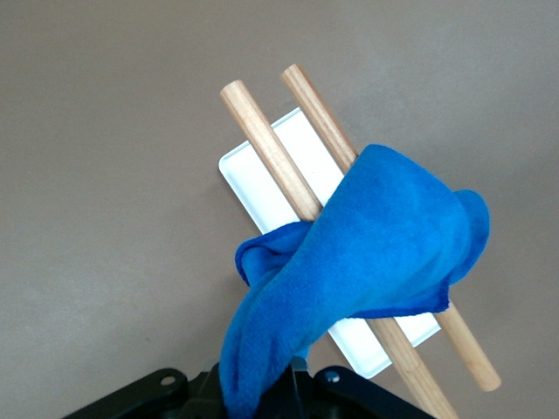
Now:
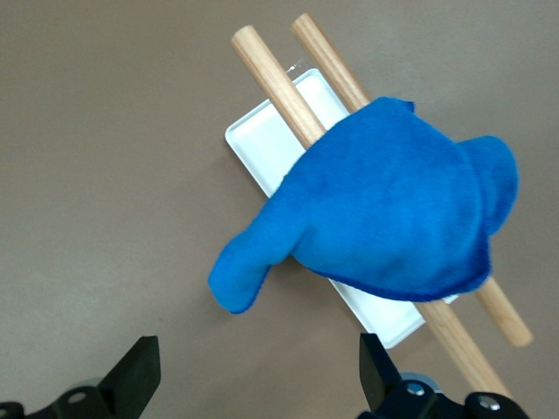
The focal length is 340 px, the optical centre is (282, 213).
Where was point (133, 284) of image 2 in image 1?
[123, 304]
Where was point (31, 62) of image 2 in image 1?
[36, 86]
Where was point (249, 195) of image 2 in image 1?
[239, 223]
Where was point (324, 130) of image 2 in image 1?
[304, 182]
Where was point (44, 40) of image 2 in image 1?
[50, 65]
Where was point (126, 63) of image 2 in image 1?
[127, 90]
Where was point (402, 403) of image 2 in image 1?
on the gripper
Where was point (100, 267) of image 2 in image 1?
[92, 286]
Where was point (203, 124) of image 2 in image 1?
[198, 152]
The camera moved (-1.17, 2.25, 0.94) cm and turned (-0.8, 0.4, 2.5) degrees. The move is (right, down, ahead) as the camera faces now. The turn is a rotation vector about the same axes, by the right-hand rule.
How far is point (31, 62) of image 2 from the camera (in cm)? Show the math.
In image 1: (36, 86)
Lens distortion: small
Without the rotation = (36, 86) rotated by (0.8, -0.4, -2.5) degrees = (26, 91)
Disparity in y = 91 - 62 = 29 px
Pixels from centre = 91 - 213 = -122 px
Depth = (focal length · move down - pixels from centre · move ahead) / disparity = (340 · 2.25 - (-122) · 0.94) / 29 = (765 - (-114.68)) / 29 = 879.68 / 29 = 30.3 cm
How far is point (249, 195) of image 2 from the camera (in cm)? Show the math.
In image 1: (239, 223)
Lens distortion: small
Without the rotation = (239, 223) rotated by (0.8, -0.4, -2.5) degrees = (237, 220)
Disparity in y = 220 - 195 = 25 px
Pixels from centre = 220 - 213 = 7 px
Depth = (focal length · move down - pixels from centre · move ahead) / disparity = (340 · 2.25 - 7 · 0.94) / 25 = (765 - 6.58) / 25 = 758.42 / 25 = 30.3 cm
